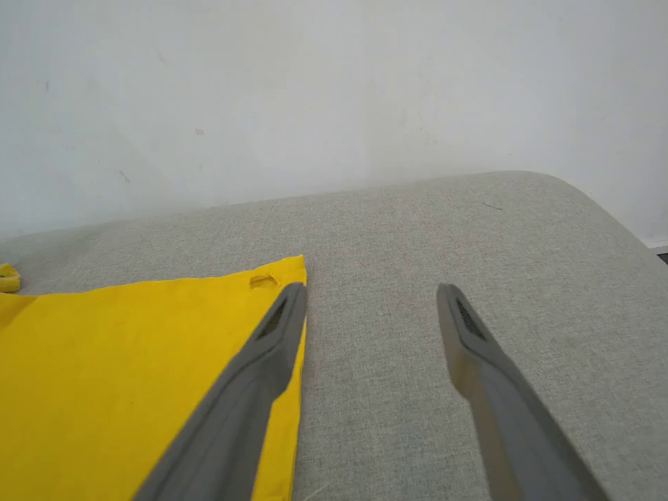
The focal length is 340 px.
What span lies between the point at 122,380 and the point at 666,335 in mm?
352

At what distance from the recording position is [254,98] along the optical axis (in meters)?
0.458

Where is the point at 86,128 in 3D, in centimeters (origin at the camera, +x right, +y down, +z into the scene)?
(-32.6, -16.2, 48.1)

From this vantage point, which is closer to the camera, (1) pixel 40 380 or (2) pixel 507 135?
(1) pixel 40 380

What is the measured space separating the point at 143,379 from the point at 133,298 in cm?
8.0

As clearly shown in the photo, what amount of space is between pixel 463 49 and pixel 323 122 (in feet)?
0.674

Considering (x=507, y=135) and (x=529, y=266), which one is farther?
(x=507, y=135)

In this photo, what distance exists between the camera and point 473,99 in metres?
0.461

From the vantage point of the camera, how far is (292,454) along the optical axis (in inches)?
6.99

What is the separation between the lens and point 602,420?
0.546 ft

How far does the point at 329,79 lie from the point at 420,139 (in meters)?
0.157

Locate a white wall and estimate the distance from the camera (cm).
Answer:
(347, 91), 45.4 cm

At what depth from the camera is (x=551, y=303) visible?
231 mm

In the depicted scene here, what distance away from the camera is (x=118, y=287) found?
0.969ft

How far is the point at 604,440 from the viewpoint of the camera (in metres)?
0.159

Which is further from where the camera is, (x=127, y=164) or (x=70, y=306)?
(x=127, y=164)

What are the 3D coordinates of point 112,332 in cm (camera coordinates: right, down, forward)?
(-15.6, 5.9, 25.9)

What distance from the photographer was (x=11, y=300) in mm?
292
